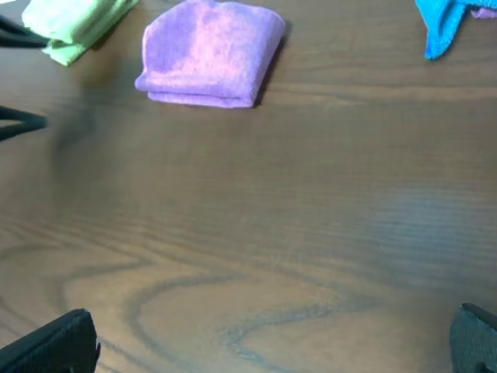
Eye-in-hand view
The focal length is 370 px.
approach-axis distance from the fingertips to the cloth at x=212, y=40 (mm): 363
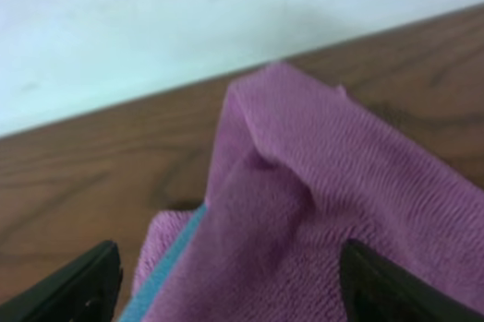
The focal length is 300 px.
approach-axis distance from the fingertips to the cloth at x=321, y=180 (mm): 36
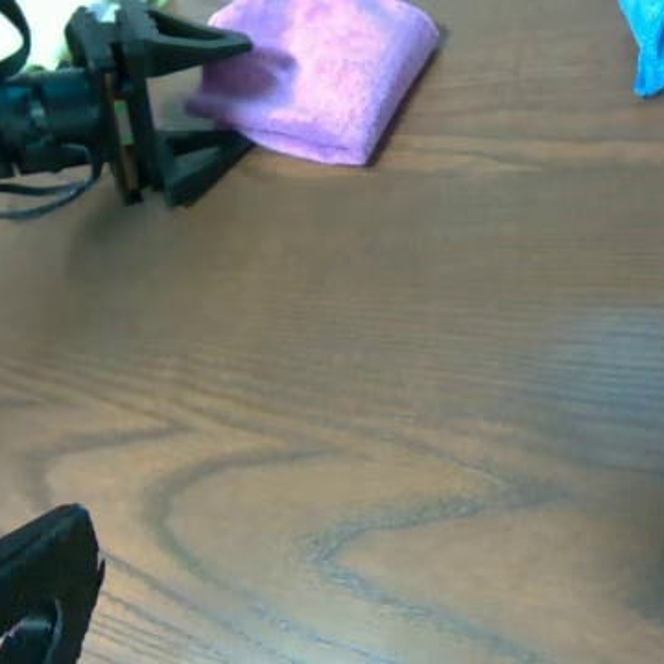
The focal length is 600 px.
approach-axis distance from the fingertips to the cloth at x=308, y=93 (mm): 342
